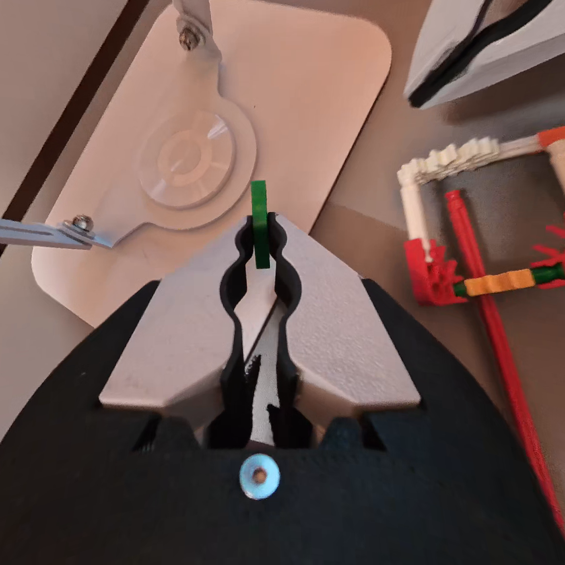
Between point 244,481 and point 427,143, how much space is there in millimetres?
168

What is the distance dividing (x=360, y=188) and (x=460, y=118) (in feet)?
0.19

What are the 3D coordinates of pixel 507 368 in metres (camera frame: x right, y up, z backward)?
(0.084, -0.031, -0.133)

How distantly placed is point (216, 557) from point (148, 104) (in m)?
0.23

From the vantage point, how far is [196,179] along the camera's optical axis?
17.7 cm

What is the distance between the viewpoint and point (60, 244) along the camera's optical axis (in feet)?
0.49

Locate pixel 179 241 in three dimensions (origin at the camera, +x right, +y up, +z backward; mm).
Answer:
(-61, 25, -184)

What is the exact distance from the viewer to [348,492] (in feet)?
0.17

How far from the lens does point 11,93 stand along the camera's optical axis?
236 millimetres

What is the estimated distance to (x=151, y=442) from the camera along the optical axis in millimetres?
61

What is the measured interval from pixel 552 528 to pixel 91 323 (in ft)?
0.68

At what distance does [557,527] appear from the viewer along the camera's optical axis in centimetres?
5.5

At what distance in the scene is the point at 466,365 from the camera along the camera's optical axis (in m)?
0.15

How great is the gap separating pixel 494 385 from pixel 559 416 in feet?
0.08

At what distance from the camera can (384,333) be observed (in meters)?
0.08

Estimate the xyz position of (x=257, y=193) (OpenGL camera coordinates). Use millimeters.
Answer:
(-11, 37, -128)

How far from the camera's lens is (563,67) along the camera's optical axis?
0.495ft

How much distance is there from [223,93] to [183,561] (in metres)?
0.21
